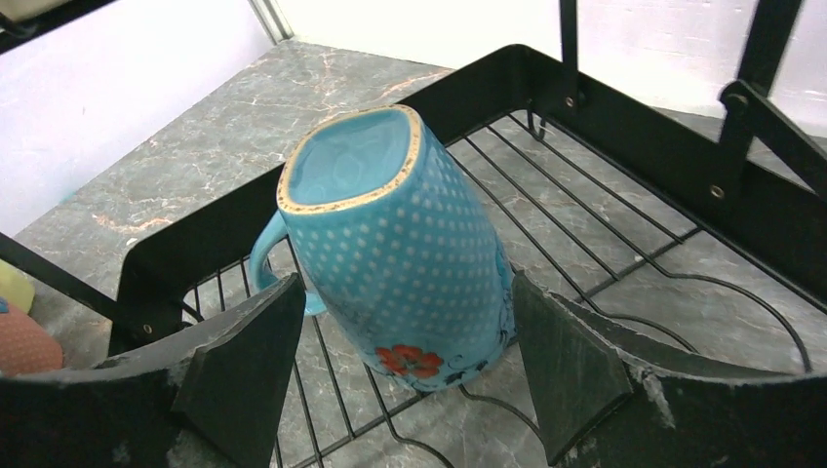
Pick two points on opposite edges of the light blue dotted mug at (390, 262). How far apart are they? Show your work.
Actual size ≈ 7.4 cm
Edge pixels: (343, 332), (458, 165)
Size in the image = √((458 - 343)² + (332 - 165)²) = 203 px
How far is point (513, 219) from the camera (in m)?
0.26
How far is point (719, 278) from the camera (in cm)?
20.0
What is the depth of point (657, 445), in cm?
6.3
